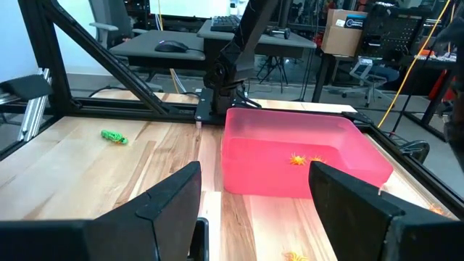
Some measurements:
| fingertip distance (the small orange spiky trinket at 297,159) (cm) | 36.8 |
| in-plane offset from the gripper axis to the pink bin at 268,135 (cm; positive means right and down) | 5.9, 13.6 |
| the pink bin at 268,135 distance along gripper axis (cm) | 38.6 |
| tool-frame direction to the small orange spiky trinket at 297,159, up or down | down |
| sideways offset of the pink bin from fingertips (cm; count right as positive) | 5.9 |
